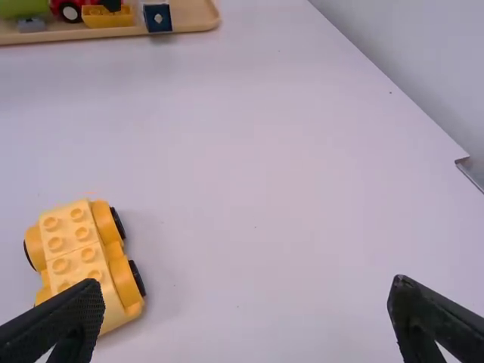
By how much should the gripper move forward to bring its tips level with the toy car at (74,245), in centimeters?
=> ~8.0 centimeters.
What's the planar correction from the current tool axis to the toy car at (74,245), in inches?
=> Left: 4.2 inches; down: 1.7 inches.
